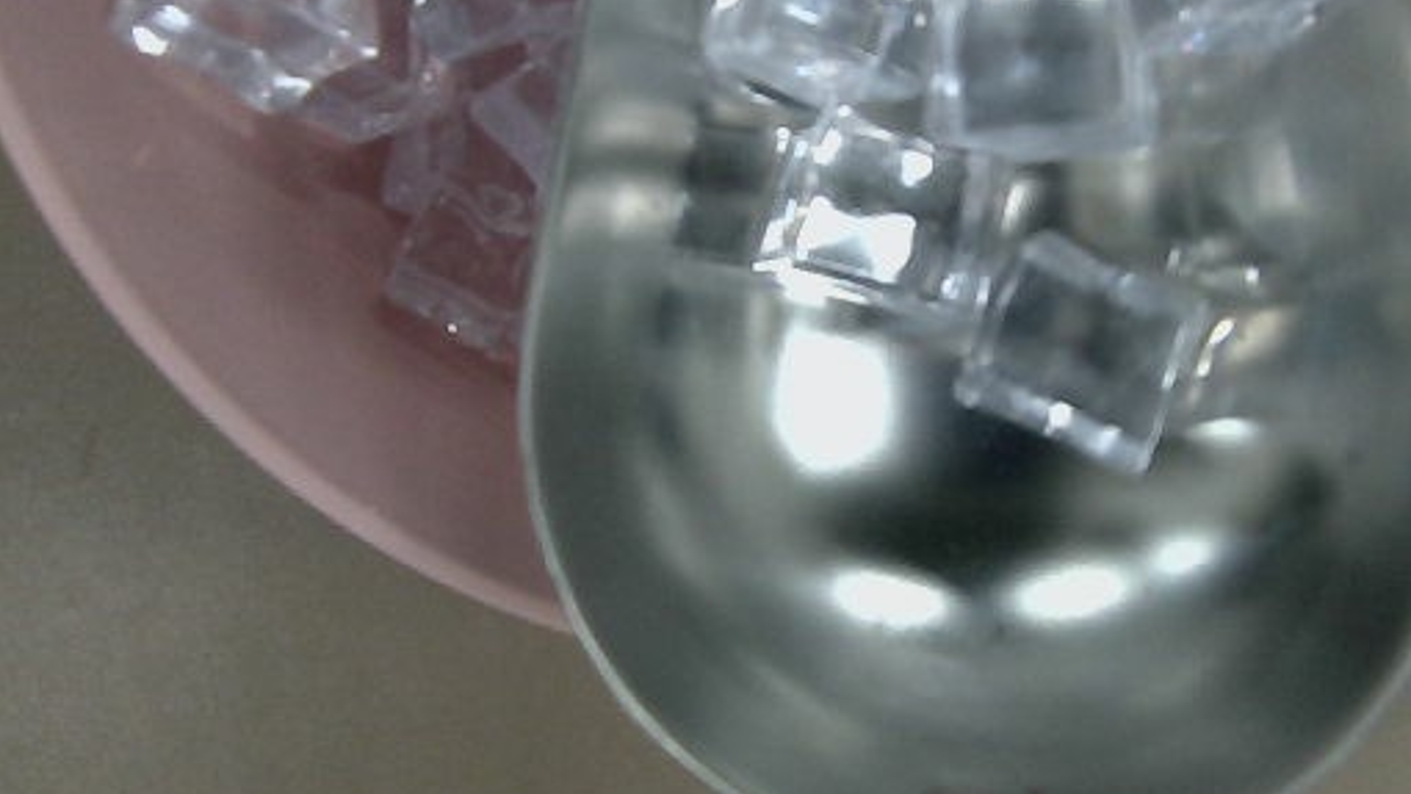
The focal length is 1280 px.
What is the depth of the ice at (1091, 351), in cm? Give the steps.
Physical span ~ 2.3 cm
Endpoints: (989, 307), (1177, 388)
Apparent span = sqrt((1177 - 989)**2 + (388 - 307)**2) = 205 px
Depth = focal length * physical span / apparent span = 1280 * 2.3 / 205 = 14.4 cm
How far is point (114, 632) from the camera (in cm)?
25.1
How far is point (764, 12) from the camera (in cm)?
14.6
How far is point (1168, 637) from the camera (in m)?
0.144
